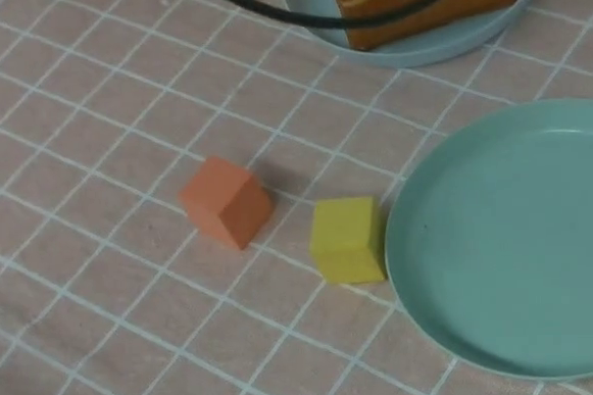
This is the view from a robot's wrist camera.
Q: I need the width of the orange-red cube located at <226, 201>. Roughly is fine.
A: 5 centimeters
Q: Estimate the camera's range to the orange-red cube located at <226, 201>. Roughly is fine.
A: 53 centimeters
